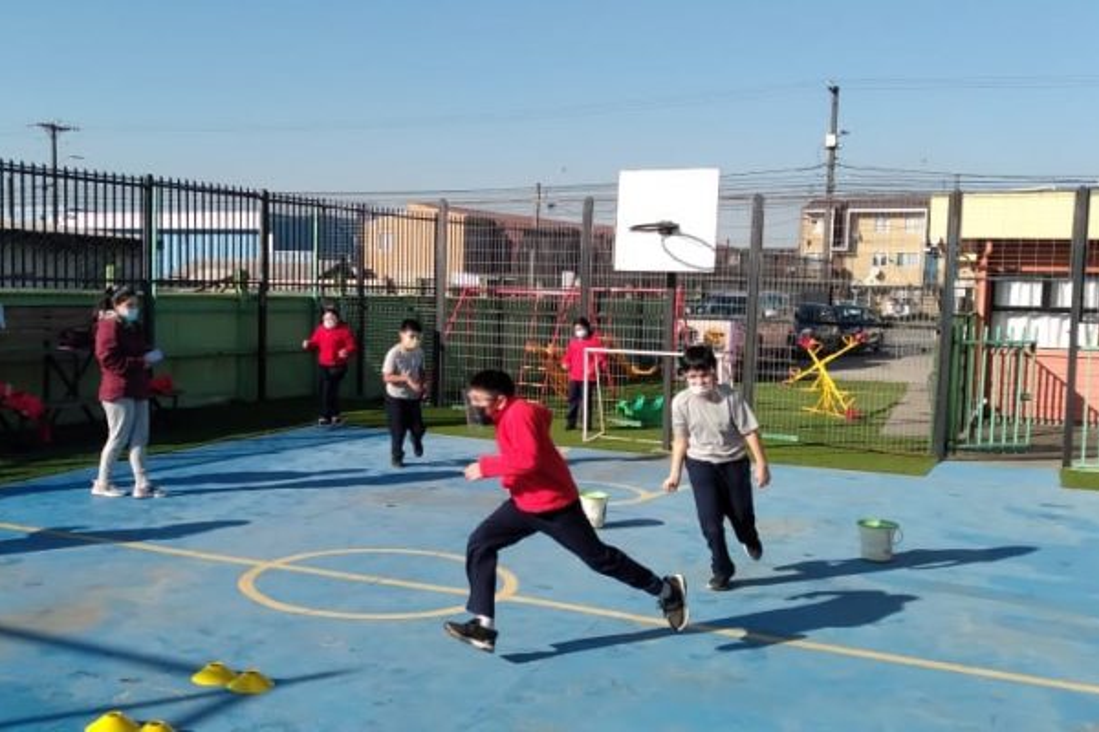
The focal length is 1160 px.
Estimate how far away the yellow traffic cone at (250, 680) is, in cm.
541.4
